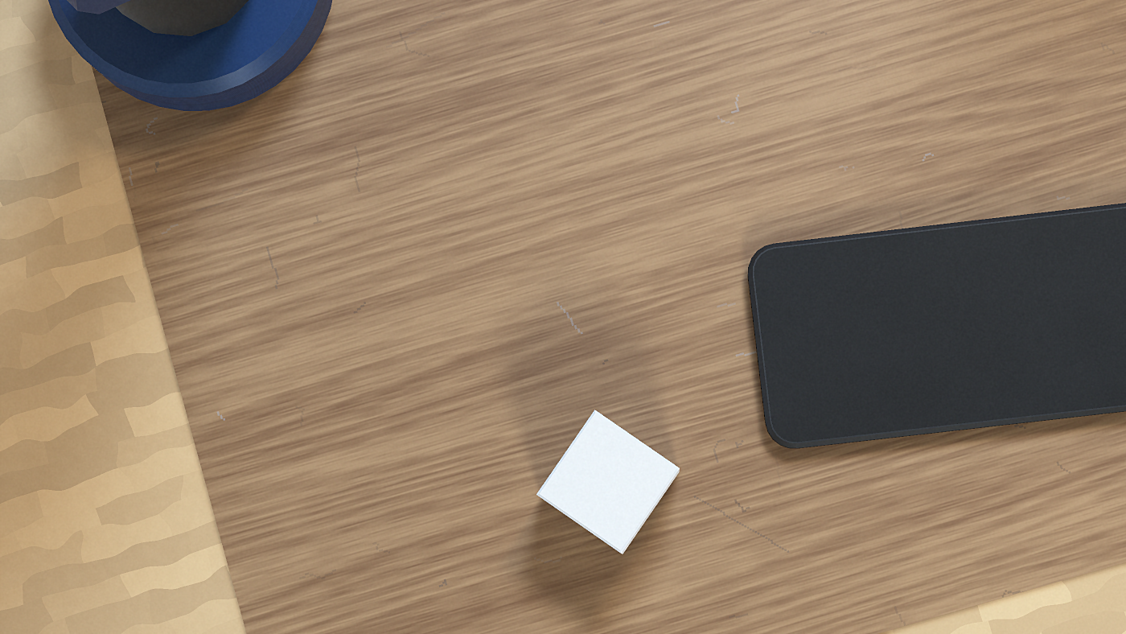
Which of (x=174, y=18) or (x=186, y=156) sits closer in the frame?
(x=174, y=18)

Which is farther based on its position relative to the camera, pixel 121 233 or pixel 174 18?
pixel 121 233

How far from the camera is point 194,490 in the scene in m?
0.93

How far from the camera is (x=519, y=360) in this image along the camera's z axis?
92.6 centimetres

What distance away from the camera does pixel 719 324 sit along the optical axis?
0.93m

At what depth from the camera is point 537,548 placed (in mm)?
920

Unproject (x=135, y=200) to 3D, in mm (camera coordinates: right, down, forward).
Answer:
(-149, -41, 937)

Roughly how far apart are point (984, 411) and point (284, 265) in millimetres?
245

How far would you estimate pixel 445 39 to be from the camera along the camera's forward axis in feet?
3.08

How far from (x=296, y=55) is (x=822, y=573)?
25.2 centimetres

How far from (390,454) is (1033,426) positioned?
22.0 cm

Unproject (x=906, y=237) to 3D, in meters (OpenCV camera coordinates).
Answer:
(0.117, -0.027, 0.917)

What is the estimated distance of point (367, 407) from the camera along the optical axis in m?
0.93

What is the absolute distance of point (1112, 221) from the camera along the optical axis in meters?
0.91

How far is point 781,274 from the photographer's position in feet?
3.01

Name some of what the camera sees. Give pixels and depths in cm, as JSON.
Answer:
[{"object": "block", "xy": [608, 482], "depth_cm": 88.7}]
